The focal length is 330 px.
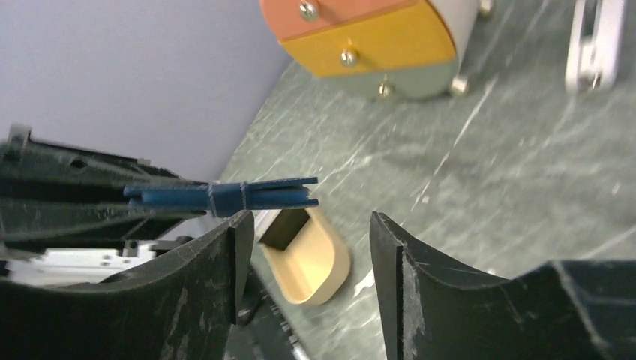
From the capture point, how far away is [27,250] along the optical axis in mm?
212

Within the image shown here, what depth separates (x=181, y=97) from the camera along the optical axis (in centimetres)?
69.8

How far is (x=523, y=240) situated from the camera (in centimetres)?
31.5

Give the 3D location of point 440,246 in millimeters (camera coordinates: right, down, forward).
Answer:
(132, 77, 368)

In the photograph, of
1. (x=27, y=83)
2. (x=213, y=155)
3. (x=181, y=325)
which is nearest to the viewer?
(x=181, y=325)

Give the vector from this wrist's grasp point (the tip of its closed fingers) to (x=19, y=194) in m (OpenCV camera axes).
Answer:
(-0.180, -0.009, 0.047)

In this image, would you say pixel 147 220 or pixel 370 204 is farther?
pixel 370 204

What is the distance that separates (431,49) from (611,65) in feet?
0.527

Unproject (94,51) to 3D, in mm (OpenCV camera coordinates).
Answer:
(-419, -232, 587)

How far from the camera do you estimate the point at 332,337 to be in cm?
41.7

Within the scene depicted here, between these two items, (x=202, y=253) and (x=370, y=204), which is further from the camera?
(x=370, y=204)

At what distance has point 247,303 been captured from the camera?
54.0cm

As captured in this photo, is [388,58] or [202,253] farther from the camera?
[388,58]

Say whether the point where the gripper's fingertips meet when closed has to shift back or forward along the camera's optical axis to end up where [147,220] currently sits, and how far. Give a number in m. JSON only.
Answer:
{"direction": "forward", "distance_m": 0.076}

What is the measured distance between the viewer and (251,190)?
0.189 meters

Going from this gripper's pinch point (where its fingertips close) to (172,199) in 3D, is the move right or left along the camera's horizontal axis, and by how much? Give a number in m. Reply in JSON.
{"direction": "left", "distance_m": 0.086}

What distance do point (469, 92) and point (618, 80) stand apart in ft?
0.472

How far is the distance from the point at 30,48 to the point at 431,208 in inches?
27.14

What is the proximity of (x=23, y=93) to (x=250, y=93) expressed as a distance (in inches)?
16.27

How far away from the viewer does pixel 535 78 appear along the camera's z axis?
14.45 inches

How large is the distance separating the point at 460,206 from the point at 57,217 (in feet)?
1.192

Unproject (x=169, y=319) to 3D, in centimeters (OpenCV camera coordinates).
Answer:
(-3.3, 3.0, 6.9)

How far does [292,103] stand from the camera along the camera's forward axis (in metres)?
0.700

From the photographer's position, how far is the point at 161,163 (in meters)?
0.727

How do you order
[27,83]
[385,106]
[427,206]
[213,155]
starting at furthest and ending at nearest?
1. [213,155]
2. [27,83]
3. [385,106]
4. [427,206]

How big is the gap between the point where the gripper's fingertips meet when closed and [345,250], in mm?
298

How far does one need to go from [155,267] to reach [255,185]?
0.103 meters
